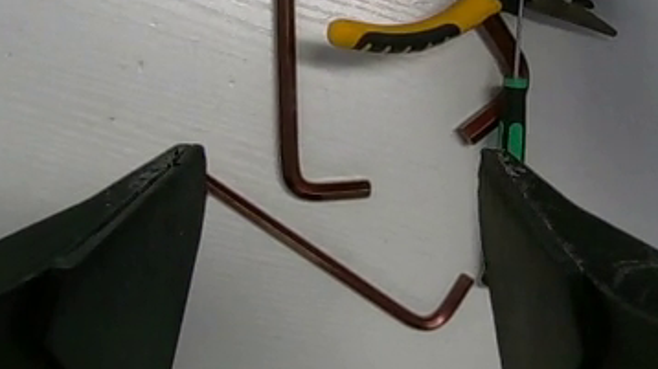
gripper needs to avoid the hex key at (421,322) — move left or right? Left.
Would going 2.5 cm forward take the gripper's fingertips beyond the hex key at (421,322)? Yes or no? No.
